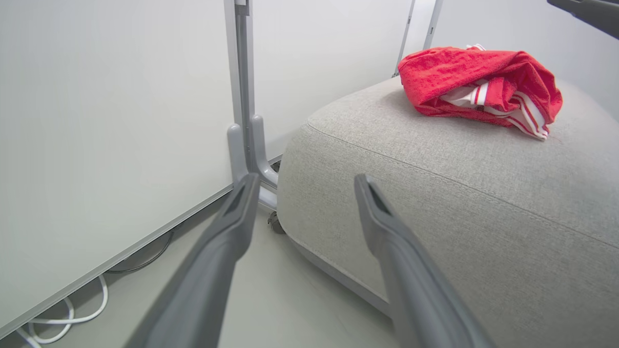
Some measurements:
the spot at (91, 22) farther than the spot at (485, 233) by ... 52 mm
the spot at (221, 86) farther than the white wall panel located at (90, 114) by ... 168 mm
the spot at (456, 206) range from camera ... 276 mm
